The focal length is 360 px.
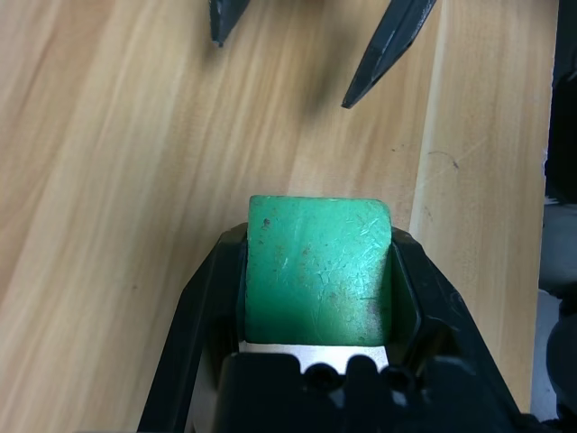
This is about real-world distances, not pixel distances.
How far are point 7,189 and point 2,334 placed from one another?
80 millimetres

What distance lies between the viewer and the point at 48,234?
0.660ft

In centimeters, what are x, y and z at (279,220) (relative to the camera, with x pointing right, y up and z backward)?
(-0.2, 0.0, -9.7)

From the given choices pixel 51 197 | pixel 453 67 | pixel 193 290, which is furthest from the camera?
pixel 453 67

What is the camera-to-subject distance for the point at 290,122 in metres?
0.23

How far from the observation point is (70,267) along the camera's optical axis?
19.9cm

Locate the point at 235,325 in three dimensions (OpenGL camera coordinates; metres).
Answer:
(-0.012, -0.023, -0.079)

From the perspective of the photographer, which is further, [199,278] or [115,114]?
[115,114]

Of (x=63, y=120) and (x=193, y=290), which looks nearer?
(x=193, y=290)

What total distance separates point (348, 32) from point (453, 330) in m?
0.23

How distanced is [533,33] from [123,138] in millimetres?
300

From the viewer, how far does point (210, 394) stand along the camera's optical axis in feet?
0.23

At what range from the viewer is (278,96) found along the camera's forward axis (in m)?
0.23

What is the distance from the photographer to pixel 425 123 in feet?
0.79

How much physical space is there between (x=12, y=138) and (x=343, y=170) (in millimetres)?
201

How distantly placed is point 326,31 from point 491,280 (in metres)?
0.20

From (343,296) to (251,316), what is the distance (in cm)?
2.5

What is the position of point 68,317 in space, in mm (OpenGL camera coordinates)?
(-121, -54, -194)

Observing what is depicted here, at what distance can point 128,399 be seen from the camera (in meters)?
0.19

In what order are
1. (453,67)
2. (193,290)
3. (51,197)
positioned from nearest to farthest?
(193,290) < (51,197) < (453,67)

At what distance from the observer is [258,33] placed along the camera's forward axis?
240mm

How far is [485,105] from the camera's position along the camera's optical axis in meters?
0.25
